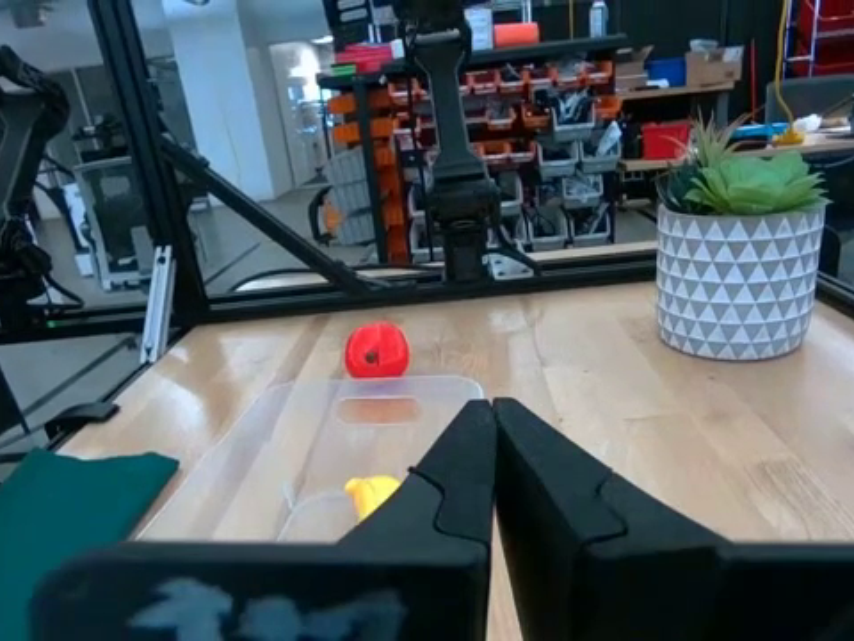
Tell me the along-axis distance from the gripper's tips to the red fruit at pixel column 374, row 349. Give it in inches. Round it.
around 15 in
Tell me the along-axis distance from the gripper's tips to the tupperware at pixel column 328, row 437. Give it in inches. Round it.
around 12 in
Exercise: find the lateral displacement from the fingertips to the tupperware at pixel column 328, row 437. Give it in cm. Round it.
9 cm to the left
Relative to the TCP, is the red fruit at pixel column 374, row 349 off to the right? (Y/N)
N
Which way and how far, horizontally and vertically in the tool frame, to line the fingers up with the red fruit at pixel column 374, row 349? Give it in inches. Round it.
3 in to the left / 6 in down
